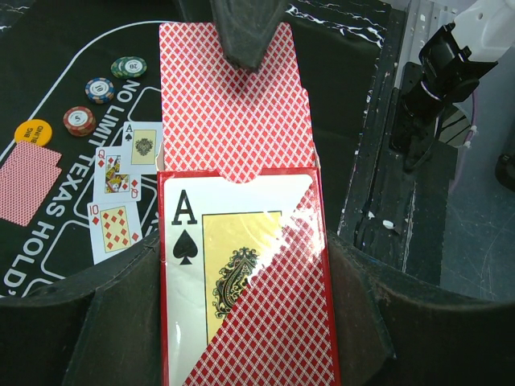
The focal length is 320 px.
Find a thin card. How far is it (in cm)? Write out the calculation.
Location: (115, 228)
Endpoints: (90, 233), (140, 227)
Size in the image = √((140 - 90)² + (233 - 227)²) = 50 px
Physical size ≈ 6.3 cm
Distance = focal length · physical size / size in the image = 320 · 6.3 / 50 = 40.3 cm
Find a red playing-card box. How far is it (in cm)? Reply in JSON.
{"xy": [236, 125], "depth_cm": 13.5}
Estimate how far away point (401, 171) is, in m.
0.50
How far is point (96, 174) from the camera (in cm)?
43.7
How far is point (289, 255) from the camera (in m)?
0.12
